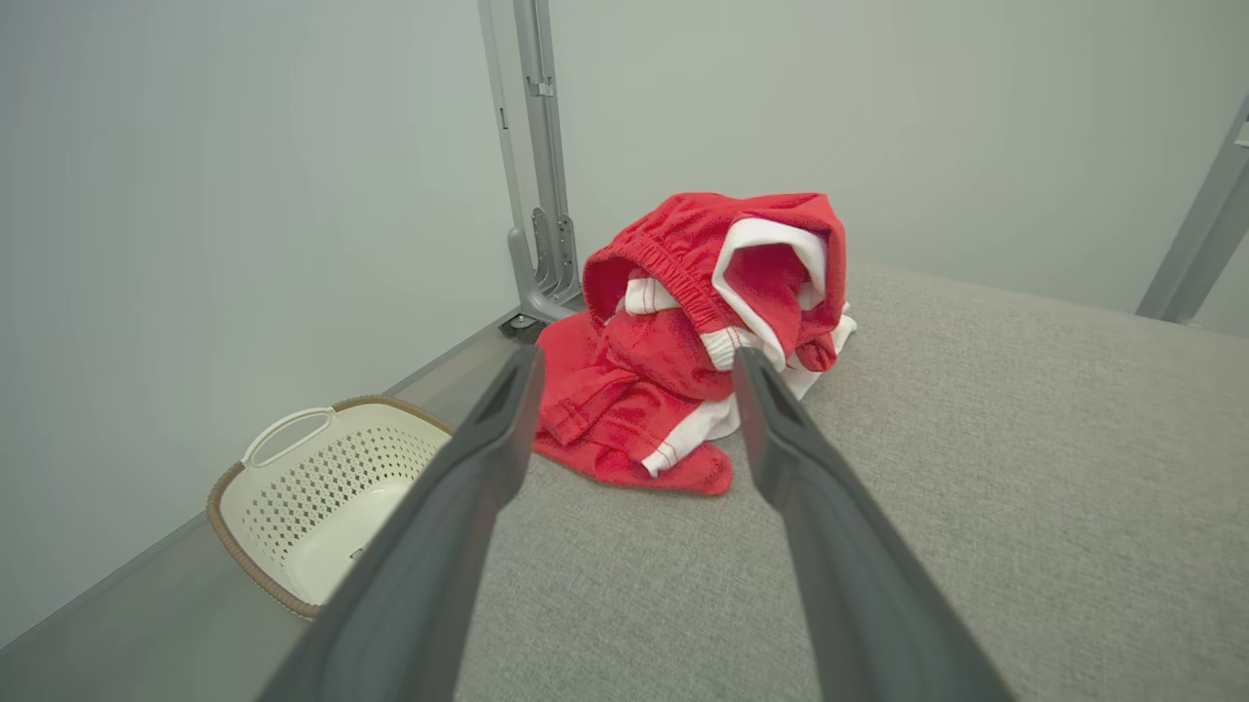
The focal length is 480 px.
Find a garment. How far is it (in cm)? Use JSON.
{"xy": [717, 279], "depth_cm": 24.1}
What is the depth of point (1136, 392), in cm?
29.2
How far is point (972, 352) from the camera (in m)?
0.343
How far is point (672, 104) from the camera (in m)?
0.799
